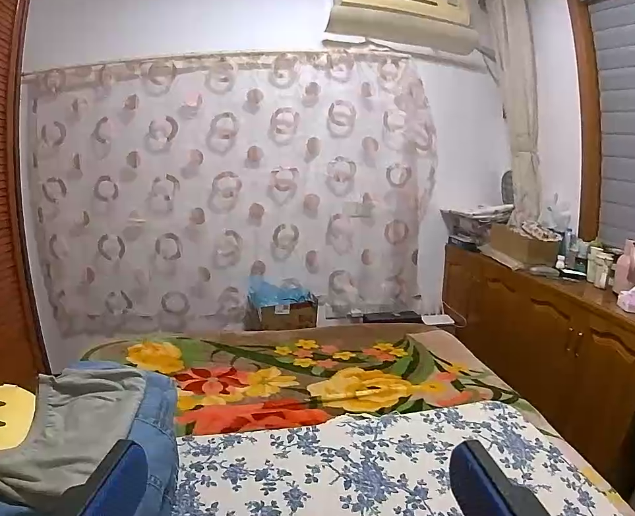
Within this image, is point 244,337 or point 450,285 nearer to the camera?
point 244,337

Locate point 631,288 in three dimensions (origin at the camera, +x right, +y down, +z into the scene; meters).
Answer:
(1.332, 0.052, 1.355)

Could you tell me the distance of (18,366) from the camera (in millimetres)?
970

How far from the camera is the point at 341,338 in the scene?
1.591 meters

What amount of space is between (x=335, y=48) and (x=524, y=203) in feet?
4.495

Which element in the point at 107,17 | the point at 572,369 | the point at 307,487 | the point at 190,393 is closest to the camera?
the point at 307,487

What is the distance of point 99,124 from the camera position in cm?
193.4

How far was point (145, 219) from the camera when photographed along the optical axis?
2065 mm

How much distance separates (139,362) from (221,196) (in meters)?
1.131

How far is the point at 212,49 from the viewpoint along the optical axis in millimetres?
2007

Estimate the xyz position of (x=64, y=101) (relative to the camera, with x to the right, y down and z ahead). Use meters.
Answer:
(-1.377, -0.961, 1.869)

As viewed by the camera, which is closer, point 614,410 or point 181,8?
point 614,410

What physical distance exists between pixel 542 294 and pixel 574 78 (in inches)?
48.19

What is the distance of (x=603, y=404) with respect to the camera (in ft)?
4.044

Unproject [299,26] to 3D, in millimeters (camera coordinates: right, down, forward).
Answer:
(-82, -1346, 2076)

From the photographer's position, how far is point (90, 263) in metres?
2.035

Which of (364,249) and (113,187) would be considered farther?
(364,249)

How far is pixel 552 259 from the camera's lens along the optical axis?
183.8 cm

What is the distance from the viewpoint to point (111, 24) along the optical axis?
6.101 feet

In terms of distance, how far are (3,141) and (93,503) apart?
1.342 metres

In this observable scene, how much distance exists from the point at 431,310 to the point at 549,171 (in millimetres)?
1143

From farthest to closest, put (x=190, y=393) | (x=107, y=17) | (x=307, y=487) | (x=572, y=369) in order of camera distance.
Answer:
(x=107, y=17)
(x=572, y=369)
(x=190, y=393)
(x=307, y=487)

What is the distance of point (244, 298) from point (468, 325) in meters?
1.291
